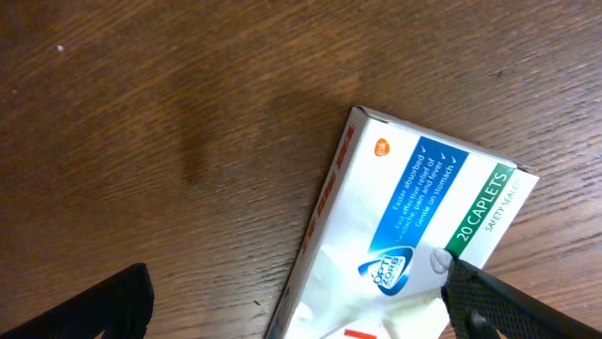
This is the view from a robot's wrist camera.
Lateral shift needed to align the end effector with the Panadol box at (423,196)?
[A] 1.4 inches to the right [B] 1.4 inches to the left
A

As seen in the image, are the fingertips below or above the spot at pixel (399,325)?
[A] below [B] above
B

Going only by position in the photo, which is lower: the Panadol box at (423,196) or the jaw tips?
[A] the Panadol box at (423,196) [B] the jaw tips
B

